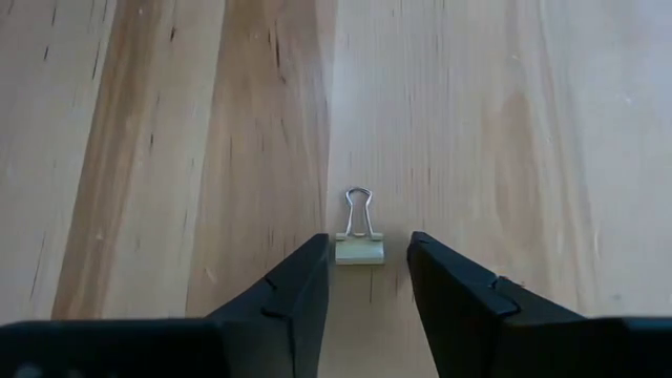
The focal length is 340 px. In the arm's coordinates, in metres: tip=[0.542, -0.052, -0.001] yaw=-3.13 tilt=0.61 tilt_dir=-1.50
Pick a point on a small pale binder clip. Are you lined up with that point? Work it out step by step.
Small pale binder clip: at (359, 248)
Where the gripper would land if lowered straight down: (375, 248)
Error right in the image: about -0.005 m
Error up in the image: about 0.000 m
Image right, in the arm's axes = (cos(yaw), sin(yaw)) = (cos(-3.13), sin(-3.13)) = (-1.000, -0.012)
Image up, in the arm's axes = (-sin(yaw), cos(yaw)) = (0.012, -1.000)
Move = error right * image right + error up * image up = -0.005 * (-1.000, -0.012) + 0.000 * (0.012, -1.000) = (0.005, 0.000) m
Target = tip + move = (0.542, -0.052) + (0.005, 0.000) = (0.547, -0.052) m
Distance to move = sqrt(0.005^2 + 0.000^2) = 0.005 m
Lined up (within 0.02 m)? 0.005 < 0.02, so yes
